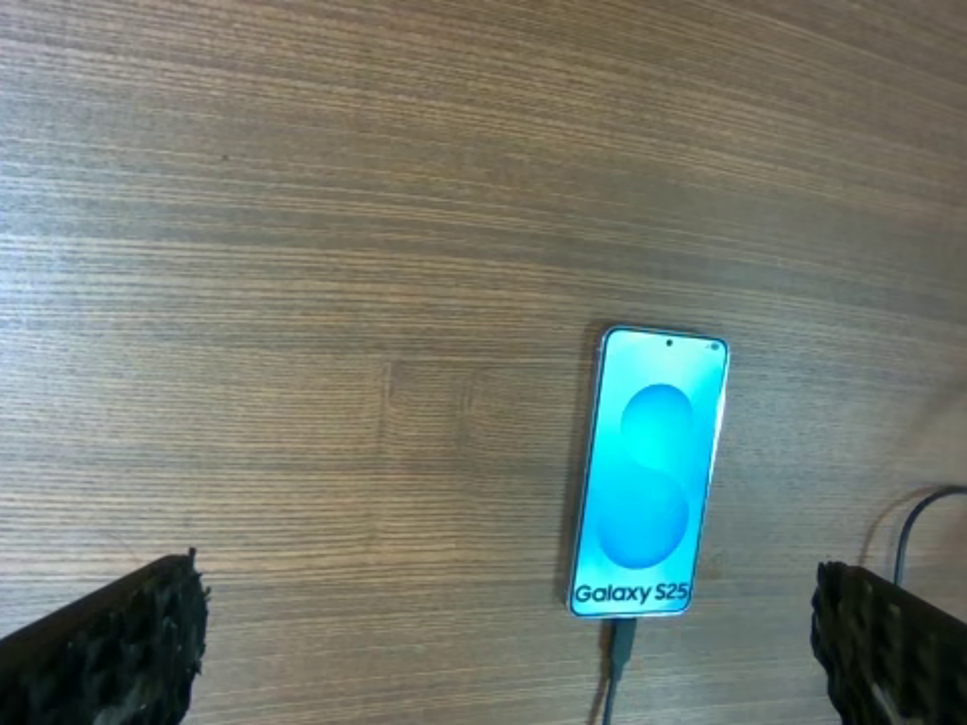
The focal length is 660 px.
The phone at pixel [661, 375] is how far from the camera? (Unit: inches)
I'd say 12.6 in.
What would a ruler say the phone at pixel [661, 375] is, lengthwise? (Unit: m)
Roughly 0.146 m.
